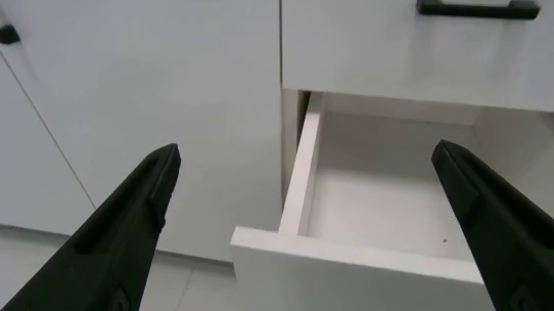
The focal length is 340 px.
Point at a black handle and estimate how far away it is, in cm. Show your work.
Position in the image: (521, 10)
Opposite edges: (416, 6), (539, 10)
Apparent size = √((539 − 416)² + (10 − 6)²) = 123 px
True size ≈ 10.4 cm
Distance = focal length × true size / apparent size = 340 × 10.4 / 123 = 28.7 cm
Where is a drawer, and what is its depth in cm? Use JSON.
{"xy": [364, 270], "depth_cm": 24.2}
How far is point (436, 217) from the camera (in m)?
0.469
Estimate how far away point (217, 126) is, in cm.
45.0
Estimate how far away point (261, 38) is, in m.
0.364
